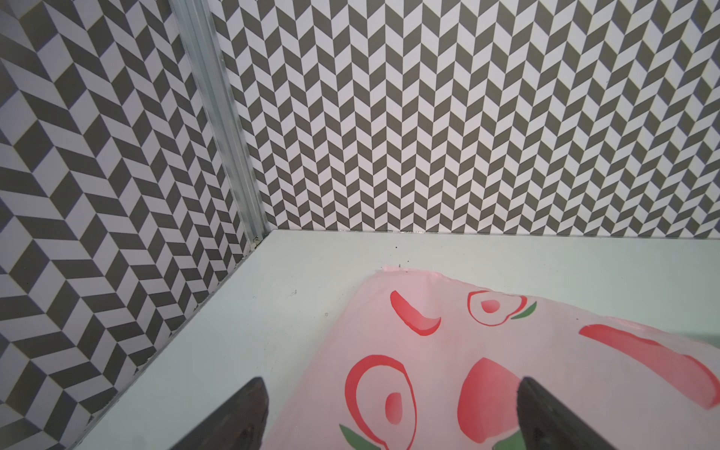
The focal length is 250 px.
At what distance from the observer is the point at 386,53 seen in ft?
1.250

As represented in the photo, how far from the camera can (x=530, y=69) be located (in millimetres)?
374

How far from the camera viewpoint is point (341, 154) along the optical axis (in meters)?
0.455

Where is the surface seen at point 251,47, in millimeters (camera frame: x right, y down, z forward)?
(-209, -287, 391)

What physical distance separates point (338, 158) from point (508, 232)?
0.349 metres

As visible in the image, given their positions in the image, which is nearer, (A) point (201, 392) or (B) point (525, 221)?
(A) point (201, 392)

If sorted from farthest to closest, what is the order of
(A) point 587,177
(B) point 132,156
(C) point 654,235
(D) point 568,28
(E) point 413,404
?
(C) point 654,235 > (A) point 587,177 > (D) point 568,28 > (B) point 132,156 > (E) point 413,404

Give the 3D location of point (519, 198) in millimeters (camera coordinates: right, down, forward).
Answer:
(244, -81, 464)

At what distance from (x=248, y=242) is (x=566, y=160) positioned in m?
0.578

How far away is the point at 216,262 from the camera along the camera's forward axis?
16.04 inches

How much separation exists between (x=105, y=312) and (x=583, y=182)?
67.9cm

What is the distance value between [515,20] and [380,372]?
46.1 centimetres

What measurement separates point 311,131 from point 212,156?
0.161 metres

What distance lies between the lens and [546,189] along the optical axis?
452 mm

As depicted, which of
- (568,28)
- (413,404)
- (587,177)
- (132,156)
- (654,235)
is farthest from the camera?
(654,235)

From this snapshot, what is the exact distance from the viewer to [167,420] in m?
0.208

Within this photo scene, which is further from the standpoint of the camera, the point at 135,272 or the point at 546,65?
the point at 546,65

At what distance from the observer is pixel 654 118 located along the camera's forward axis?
1.261 feet

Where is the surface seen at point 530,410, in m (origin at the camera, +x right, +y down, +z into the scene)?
(0.047, 0.051, 0.083)

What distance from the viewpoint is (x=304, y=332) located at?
281 millimetres

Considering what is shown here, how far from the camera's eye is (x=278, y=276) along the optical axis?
1.219 ft

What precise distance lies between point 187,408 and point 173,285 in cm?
18.0

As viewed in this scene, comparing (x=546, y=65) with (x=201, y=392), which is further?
(x=546, y=65)
